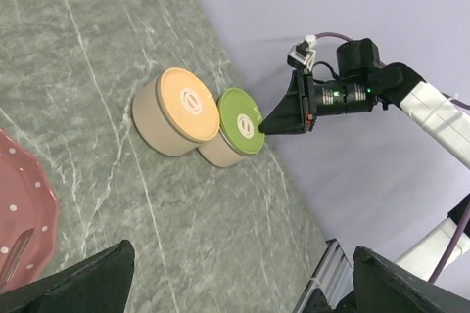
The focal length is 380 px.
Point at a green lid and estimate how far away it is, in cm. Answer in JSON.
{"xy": [240, 114], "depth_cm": 65.4}
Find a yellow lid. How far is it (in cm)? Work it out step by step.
Location: (187, 103)
Edge pixels: (165, 70), (211, 139)
Size in the image = sqrt((211 - 165)^2 + (139 - 70)^2) = 83 px
Physical size: about 11.4 cm
Distance from the camera = focal length * physical size / size in the image = 380 * 11.4 / 83 = 52.2 cm
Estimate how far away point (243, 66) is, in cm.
87.6
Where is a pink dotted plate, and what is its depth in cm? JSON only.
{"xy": [0, 201], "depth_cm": 37.1}
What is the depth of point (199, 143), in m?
0.561
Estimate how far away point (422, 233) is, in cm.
87.4
